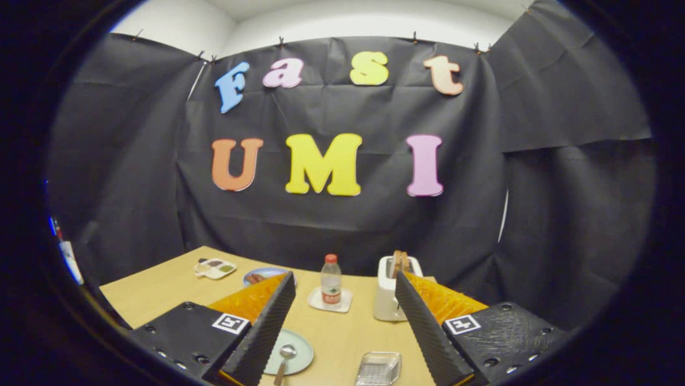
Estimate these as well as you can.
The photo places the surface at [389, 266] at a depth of 57.5cm.
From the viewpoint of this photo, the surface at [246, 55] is 92.0cm away.
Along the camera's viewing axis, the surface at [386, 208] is 88.5cm out.
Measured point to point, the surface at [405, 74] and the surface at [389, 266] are 99.5cm apart.
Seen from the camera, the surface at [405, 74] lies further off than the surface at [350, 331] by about 40.0cm.
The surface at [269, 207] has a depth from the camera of 95.8cm.
